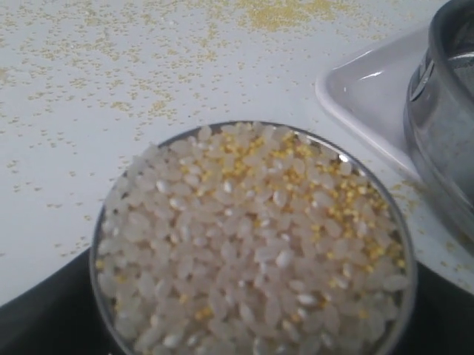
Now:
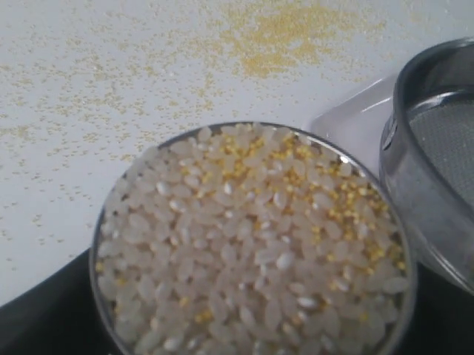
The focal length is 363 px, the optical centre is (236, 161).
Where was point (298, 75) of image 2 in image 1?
[310, 29]
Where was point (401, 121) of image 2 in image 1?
[440, 60]
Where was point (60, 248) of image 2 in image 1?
[38, 196]
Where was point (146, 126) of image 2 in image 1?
[141, 74]
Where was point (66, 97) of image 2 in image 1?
[53, 41]
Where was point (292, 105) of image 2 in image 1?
[305, 60]
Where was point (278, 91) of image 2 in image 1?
[288, 45]
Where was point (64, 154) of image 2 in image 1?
[48, 98]
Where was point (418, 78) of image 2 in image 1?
[449, 27]
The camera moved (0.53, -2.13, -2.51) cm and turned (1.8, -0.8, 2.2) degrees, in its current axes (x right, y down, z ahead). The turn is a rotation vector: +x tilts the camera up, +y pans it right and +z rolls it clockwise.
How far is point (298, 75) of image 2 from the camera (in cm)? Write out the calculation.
Same point in image 1: (310, 29)
Lens distortion: small
Corrected for the turn = (310, 29) rotated by (-1.8, 0.8, -2.2) degrees = (310, 39)
Parallax in y = 39 - 75 = -36 px
Pixels from centre = 39 - 161 = -122 px
Depth = (focal length * move down - pixels from centre * move ahead) / parallax = (363 * (-2.13) - (-122) * (-2.51)) / (-36) = (-773.19 - 306.22) / (-36) = -1079.41 / (-36) = 30.0 cm
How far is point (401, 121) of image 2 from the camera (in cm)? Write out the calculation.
Same point in image 1: (440, 60)
Lens distortion: small
Corrected for the turn = (440, 60) rotated by (-1.8, 0.8, -2.2) degrees = (441, 64)
Parallax in y = 64 - 121 = -57 px
Pixels from centre = 64 - 161 = -97 px
Depth = (focal length * move down - pixels from centre * move ahead) / parallax = (363 * (-2.13) - (-97) * (-2.51)) / (-57) = (-773.19 - 243.47) / (-57) = -1016.66 / (-57) = 17.8 cm
